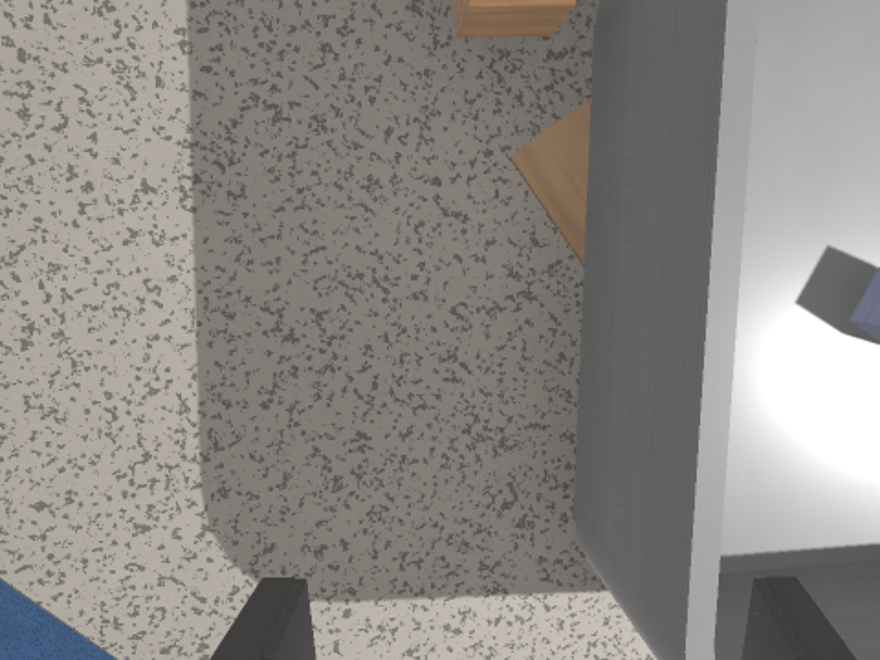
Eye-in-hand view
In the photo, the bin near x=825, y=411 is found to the right of the gripper.
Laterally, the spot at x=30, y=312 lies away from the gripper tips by 14.5 cm left.
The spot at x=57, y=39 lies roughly 20.4 cm from the fingertips.
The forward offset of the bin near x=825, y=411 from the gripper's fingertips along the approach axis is 14.6 cm.
